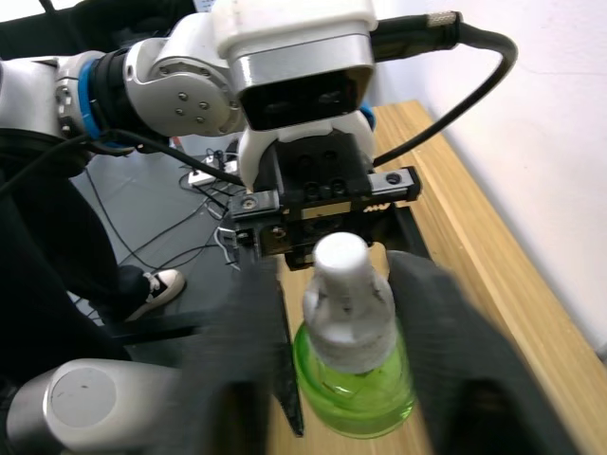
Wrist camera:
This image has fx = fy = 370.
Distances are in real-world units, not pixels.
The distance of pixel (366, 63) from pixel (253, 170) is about 8.6 cm.
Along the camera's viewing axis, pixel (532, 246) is 40.1 cm out.
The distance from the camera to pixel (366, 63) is 10.2 cm.
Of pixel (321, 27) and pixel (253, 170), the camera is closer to pixel (321, 27).
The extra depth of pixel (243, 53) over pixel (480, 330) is 3.2 cm.
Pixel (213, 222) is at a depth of 127.5 cm.
